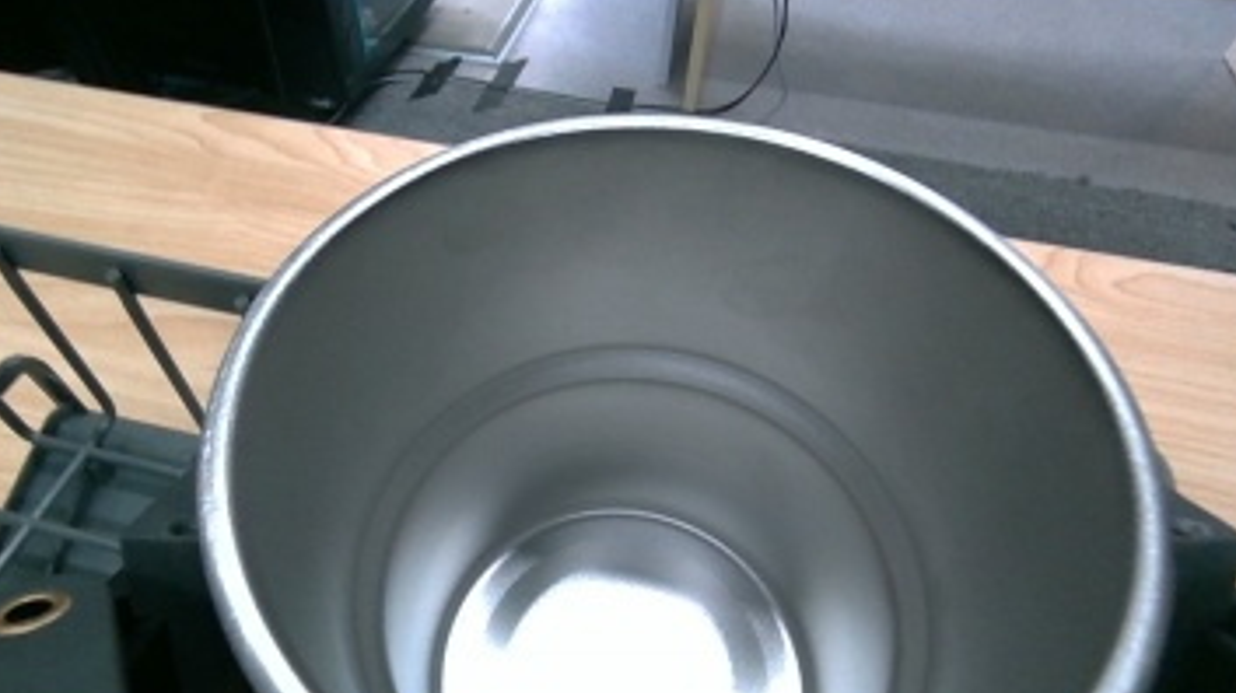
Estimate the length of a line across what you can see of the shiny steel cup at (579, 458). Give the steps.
True size ≈ 6.7 cm
Edges: (200, 461), (1149, 454)
Apparent size = √((1149 − 200)² + (461 − 454)²) = 949 px
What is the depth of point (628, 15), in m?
1.73
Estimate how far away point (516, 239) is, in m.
0.08
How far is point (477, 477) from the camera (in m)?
0.09
